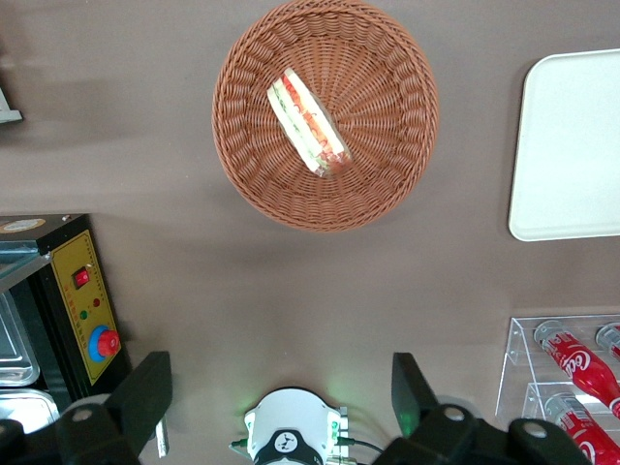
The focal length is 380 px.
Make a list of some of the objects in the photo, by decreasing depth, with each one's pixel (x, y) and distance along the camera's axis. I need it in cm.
- clear acrylic rack: [530, 376]; 69.3 cm
- red soda bottle: [565, 411]; 58.6 cm
- white tray: [567, 178]; 55.6 cm
- red soda bottle: [585, 369]; 55.0 cm
- brown wicker basket: [377, 85]; 50.6 cm

